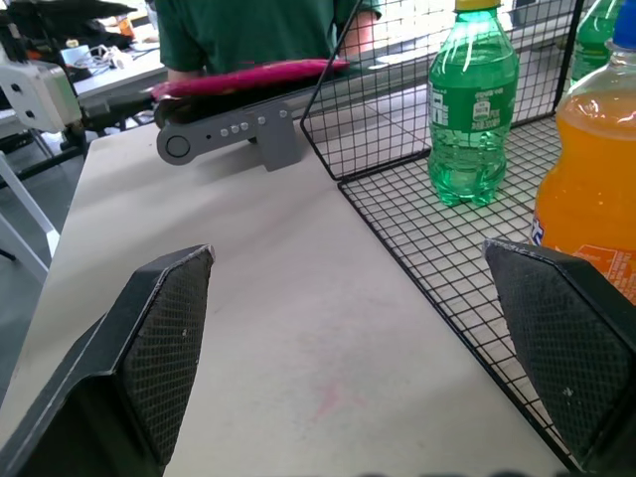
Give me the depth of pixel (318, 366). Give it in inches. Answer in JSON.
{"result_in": 10}

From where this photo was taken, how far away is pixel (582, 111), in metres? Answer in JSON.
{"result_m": 0.16}

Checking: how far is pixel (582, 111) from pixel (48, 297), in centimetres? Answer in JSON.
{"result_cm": 41}

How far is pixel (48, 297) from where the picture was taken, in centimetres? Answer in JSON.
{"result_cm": 35}

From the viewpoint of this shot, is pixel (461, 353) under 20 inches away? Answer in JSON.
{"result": true}

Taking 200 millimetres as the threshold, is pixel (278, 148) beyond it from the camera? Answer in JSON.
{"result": true}

